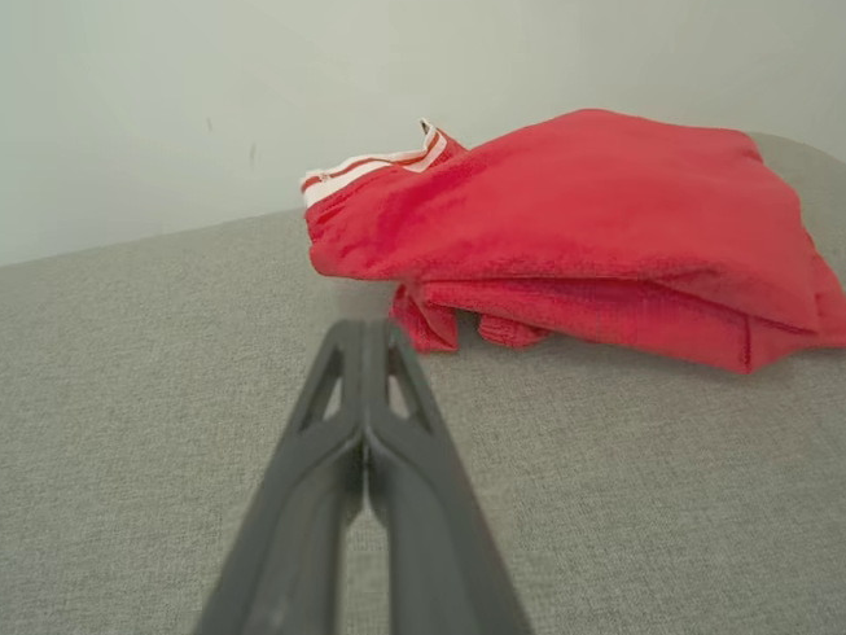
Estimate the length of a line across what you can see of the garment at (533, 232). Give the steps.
Actual size ≈ 20.8 cm
Edges: (305, 218), (816, 250)
Size in pixels = √((816 − 305)² + (250 − 218)²) = 512 px
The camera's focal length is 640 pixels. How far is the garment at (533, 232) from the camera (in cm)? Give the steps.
Distance from the camera = focal length × actual size / size in pixels = 640 × 20.8 / 512 = 26.0 cm
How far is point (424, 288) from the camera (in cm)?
25.4
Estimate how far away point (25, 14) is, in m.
0.521
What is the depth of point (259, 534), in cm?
6.5
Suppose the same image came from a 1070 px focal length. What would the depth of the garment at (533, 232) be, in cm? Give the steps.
Distance from the camera = focal length × actual size / size in pixels = 1070 × 20.8 / 512 = 43.5 cm
